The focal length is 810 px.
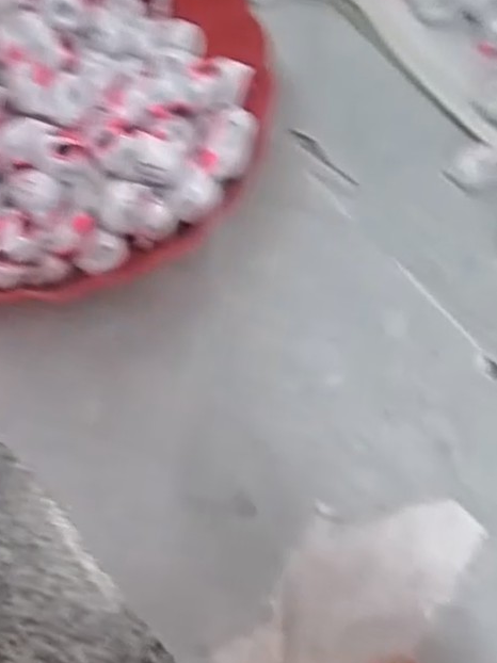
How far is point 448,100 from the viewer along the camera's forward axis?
0.461 meters

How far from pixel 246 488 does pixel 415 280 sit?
140 mm

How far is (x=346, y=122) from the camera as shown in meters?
0.454

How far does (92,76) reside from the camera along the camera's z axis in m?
0.389

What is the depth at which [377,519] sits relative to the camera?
1.266 feet

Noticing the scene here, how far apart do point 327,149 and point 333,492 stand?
0.611 ft

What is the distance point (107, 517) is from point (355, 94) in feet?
0.878

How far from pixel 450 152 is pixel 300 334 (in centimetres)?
13.5

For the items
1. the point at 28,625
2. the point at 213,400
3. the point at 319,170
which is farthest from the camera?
the point at 319,170

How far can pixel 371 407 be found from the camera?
40.6cm

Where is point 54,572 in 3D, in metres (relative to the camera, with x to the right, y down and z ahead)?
(-0.089, 0.110, 0.365)

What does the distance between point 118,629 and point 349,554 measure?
0.109 metres

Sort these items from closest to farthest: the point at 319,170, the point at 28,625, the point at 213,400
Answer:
the point at 28,625 < the point at 213,400 < the point at 319,170

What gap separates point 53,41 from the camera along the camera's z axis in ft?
1.273

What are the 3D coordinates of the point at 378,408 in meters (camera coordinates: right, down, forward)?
(0.062, 0.037, 0.406)

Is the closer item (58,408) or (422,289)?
(58,408)

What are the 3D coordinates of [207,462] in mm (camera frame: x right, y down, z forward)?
(-20, 62, 388)

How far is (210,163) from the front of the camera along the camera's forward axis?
0.383m

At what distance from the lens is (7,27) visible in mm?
386

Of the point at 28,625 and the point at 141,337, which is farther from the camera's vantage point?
the point at 141,337

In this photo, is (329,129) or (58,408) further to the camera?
(329,129)

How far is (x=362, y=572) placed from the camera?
1.231ft

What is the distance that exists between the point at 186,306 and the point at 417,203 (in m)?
0.140
